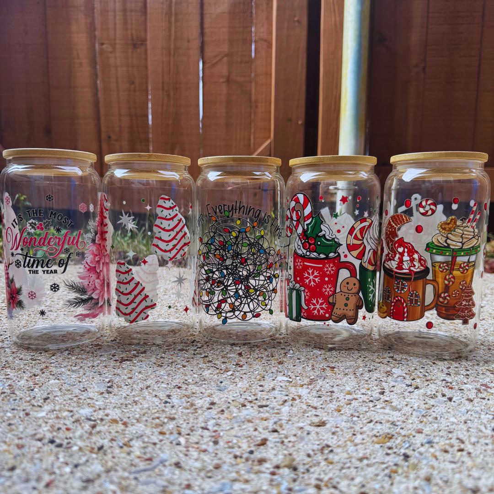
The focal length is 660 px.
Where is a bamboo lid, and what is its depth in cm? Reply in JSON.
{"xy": [440, 156], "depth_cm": 45.2}
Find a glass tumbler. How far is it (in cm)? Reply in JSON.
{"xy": [433, 252], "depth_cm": 46.4}
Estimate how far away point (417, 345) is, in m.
0.49
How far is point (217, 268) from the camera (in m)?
0.49
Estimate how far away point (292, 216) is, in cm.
49.0
